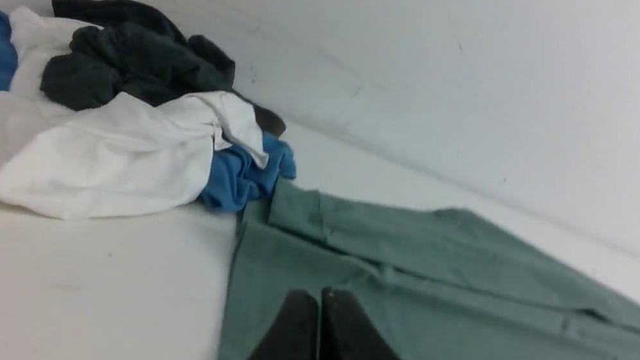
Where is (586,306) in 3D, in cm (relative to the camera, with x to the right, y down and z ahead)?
(30.2, 14.4, 66.6)

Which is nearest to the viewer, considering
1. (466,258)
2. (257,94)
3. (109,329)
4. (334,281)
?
(109,329)

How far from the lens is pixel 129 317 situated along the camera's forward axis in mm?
371

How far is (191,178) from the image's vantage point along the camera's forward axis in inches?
19.86

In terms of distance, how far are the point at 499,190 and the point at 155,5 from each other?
565 mm

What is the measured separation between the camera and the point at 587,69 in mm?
806

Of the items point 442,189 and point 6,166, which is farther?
point 442,189

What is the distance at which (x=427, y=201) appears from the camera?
2.526 feet

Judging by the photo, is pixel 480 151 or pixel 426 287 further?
pixel 480 151

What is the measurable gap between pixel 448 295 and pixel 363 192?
0.644 ft

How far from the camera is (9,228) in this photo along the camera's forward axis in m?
0.398

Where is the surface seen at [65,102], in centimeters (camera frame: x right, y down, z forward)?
(-22.4, -6.8, 51.2)

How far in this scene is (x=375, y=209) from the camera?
2.166ft

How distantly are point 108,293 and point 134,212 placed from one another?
0.099m

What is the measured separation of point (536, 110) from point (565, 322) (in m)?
0.339

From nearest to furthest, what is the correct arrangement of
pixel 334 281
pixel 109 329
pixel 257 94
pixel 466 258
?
1. pixel 109 329
2. pixel 334 281
3. pixel 466 258
4. pixel 257 94

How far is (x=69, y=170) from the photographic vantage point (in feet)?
1.445

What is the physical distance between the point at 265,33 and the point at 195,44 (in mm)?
99

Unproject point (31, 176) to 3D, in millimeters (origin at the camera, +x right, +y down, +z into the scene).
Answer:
(-206, -3, 415)

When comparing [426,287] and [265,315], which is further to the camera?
[426,287]

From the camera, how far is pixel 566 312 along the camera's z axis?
647mm

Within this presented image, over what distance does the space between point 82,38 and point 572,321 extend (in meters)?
0.580

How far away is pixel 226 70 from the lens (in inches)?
27.83
